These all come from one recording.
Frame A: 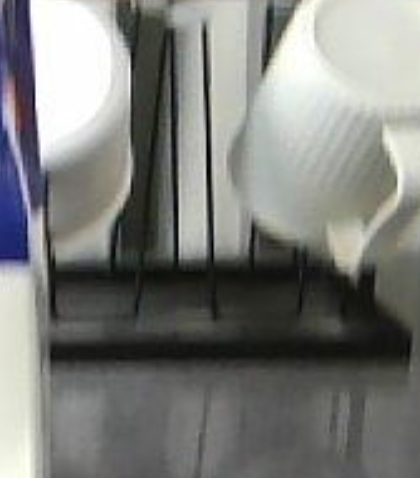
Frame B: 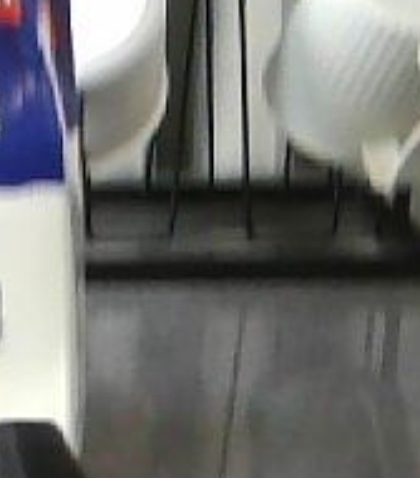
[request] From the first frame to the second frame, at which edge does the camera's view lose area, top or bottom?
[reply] Top
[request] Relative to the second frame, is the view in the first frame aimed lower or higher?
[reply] Higher
